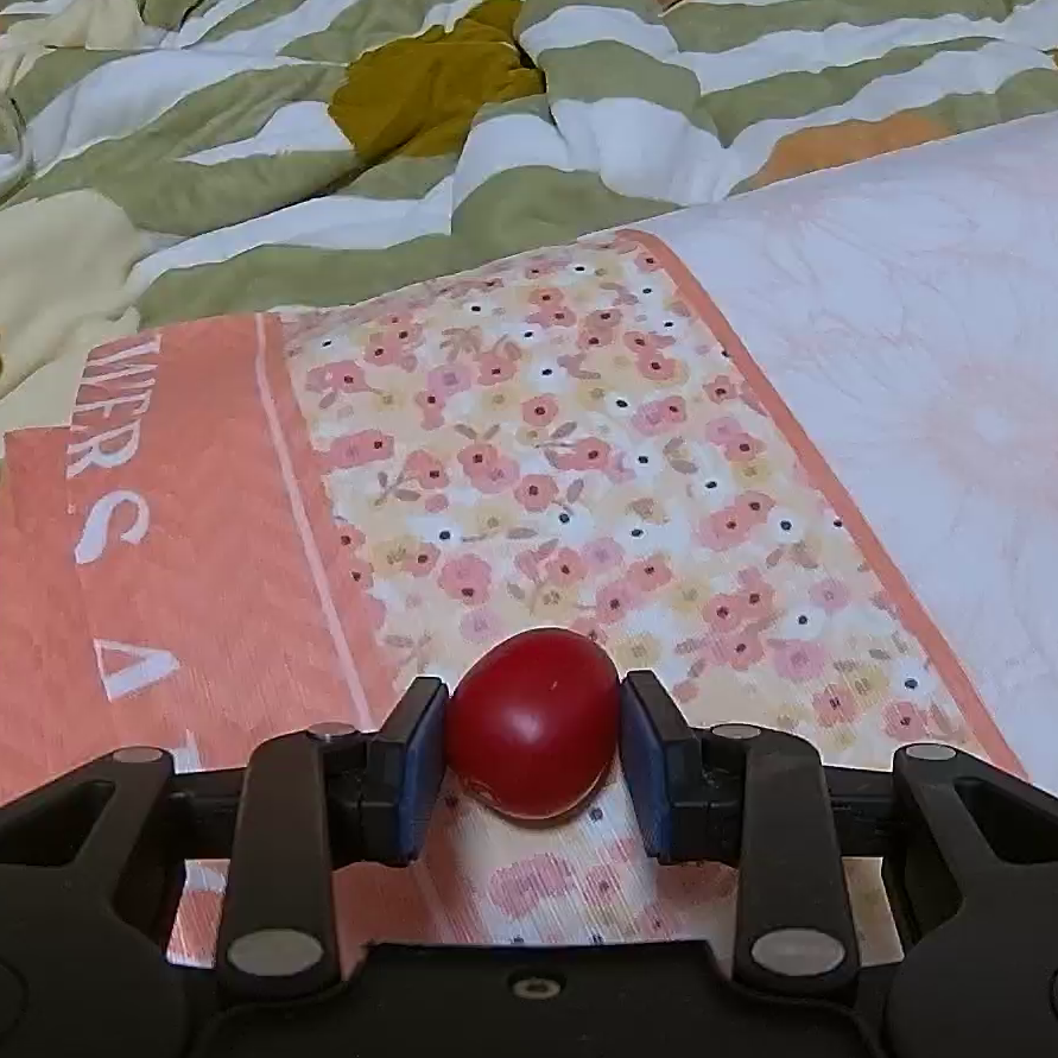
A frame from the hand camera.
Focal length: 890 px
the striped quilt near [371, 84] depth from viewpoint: 23in
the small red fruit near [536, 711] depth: 5in
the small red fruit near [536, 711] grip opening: 1in
